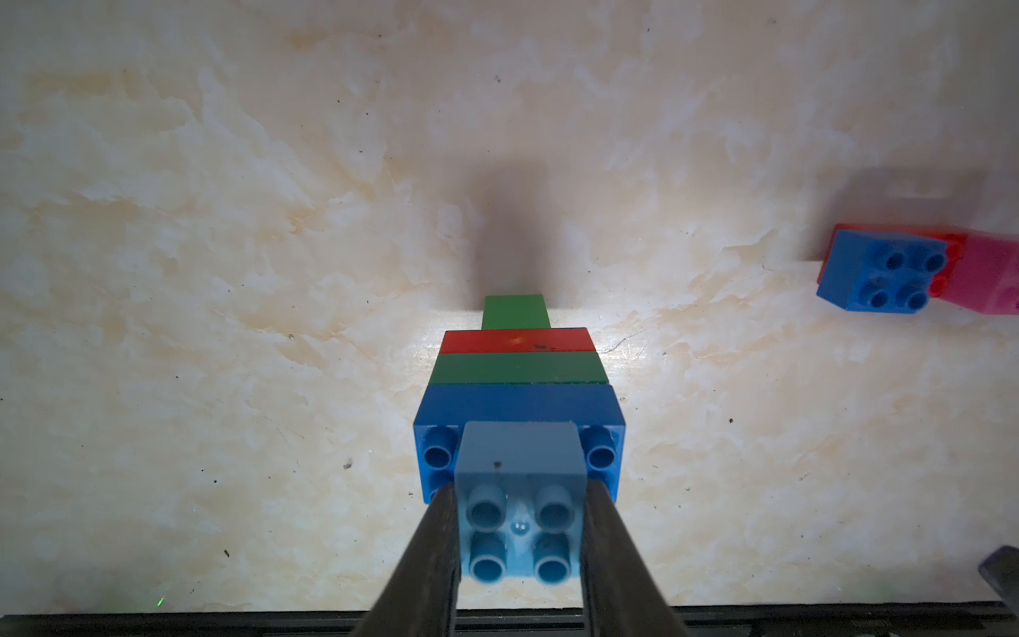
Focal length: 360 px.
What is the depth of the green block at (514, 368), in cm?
13.4
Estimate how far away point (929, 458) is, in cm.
25.0
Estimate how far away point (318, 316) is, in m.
0.196
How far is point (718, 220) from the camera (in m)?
0.185
